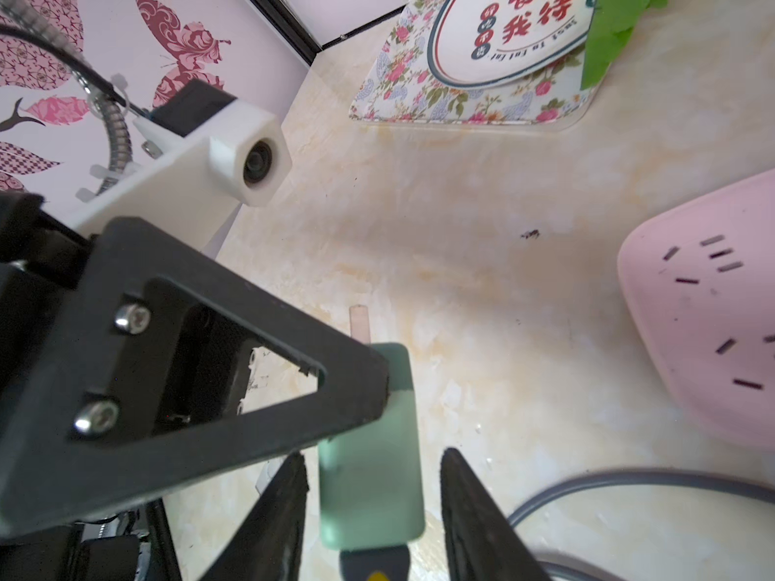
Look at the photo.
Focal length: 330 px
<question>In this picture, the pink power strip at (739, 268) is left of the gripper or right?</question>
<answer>right</answer>
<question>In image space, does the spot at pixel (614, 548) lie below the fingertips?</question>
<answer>yes</answer>
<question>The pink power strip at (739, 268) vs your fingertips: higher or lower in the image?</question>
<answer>higher</answer>
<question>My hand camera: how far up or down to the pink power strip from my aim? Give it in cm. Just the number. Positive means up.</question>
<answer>3.3</answer>
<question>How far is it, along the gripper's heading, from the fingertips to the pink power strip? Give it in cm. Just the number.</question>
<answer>6.1</answer>
